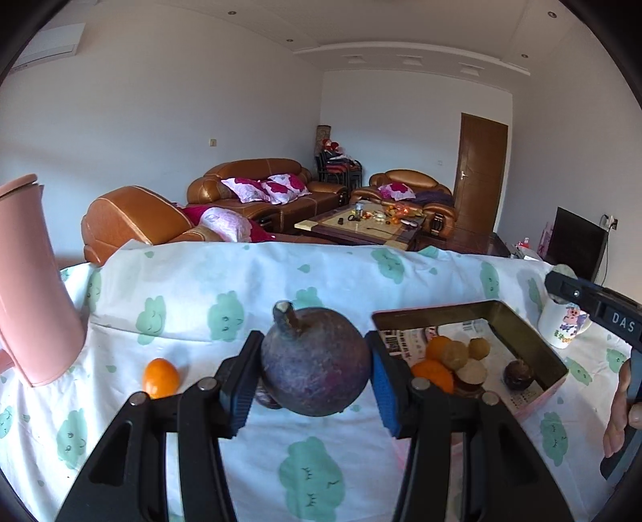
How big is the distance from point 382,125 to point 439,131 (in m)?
1.031

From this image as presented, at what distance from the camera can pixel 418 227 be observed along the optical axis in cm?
191.0

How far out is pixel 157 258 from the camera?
27.6 centimetres

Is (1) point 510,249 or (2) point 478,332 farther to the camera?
(1) point 510,249

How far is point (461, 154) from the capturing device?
3304 millimetres

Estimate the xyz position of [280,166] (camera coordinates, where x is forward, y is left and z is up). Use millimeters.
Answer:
(3149, 462, 1490)

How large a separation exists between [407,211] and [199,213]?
170.0cm

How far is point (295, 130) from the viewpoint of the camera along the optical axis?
3.583m

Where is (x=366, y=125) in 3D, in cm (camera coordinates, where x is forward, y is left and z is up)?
(379.6, -95.3, 270.6)

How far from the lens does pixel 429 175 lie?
144.81 inches

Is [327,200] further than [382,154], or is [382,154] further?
[382,154]

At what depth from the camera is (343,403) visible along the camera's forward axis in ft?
0.291

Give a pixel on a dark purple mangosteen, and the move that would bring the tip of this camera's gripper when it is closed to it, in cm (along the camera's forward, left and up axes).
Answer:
[315, 368], offset (-4.5, -0.1, 0.1)

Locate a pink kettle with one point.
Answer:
(28, 289)

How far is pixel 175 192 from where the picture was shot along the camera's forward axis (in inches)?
85.81

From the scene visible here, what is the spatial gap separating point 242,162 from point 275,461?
118.54 inches

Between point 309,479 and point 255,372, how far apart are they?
0.110 meters

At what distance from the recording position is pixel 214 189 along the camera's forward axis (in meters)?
2.206

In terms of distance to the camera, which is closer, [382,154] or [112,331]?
[112,331]

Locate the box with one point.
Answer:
(526, 325)
